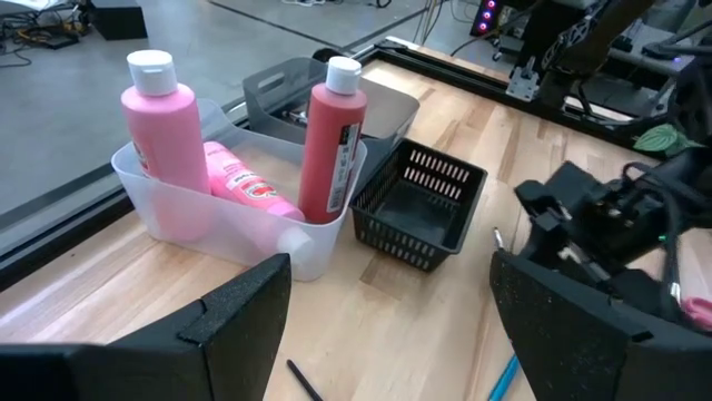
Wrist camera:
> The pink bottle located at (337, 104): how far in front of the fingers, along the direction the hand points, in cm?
21.1cm
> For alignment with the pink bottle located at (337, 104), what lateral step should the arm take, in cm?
Left: 2.9cm
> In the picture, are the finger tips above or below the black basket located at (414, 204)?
Below
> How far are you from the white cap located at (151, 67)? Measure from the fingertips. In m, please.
0.225m
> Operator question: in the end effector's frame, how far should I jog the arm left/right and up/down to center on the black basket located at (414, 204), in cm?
Right: 5.6cm / down: 9.5cm
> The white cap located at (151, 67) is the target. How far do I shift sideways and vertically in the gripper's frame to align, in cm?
Left: 14.9cm / up: 5.9cm
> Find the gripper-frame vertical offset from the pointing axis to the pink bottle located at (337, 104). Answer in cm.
Up: 3.1cm
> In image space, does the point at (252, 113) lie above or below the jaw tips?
Above
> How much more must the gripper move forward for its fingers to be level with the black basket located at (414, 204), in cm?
31.6cm
